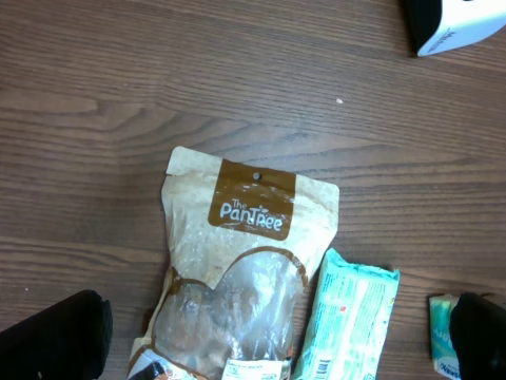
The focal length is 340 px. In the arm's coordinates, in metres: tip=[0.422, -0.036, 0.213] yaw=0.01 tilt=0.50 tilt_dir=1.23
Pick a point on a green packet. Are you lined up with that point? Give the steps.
Green packet: pixel (347, 328)
Spot straight below the gripper: (226, 234)
Gap right in the picture ~ 0.109 m
Gap up in the picture ~ -0.088 m
Picture right, in the arm's axes = (cos(yaw), sin(yaw)) = (cos(0.01), sin(0.01)) = (1.000, 0.010)
Picture up, in the arm's axes = (-sin(yaw), cos(yaw)) = (-0.010, 1.000)
Move = gap right * picture right + gap up * picture up = 0.109 * (1.000, 0.010) + (-0.088) * (-0.010, 1.000) = (0.110, -0.087) m
New position = tip + move = (0.422, -0.036) + (0.110, -0.087) = (0.532, -0.123) m
Distance to move = sqrt(0.110**2 + (-0.087)**2) = 0.140 m
Lined up (within 0.02 m)? 0.140 >= 0.02, so no
